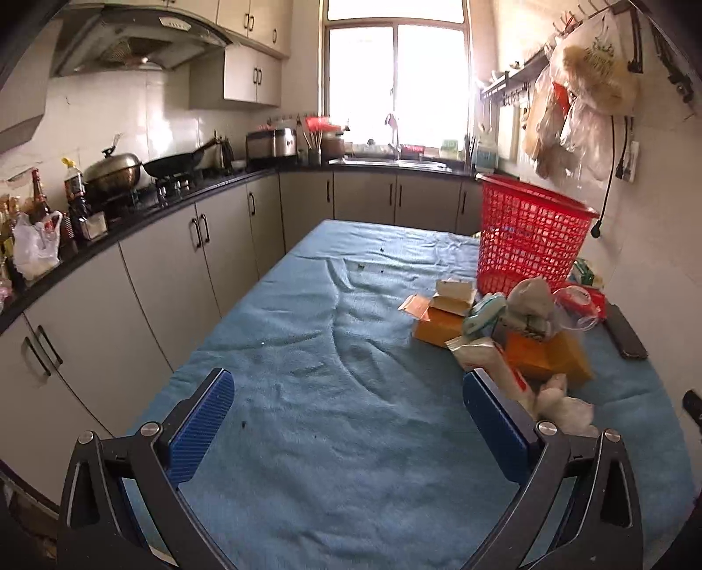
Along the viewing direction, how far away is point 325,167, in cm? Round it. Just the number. 145
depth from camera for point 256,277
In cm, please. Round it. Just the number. 149
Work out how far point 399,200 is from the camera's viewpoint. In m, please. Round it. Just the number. 1.45
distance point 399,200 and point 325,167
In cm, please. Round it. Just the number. 47
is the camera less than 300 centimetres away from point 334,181 yes
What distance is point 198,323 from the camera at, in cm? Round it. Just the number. 103
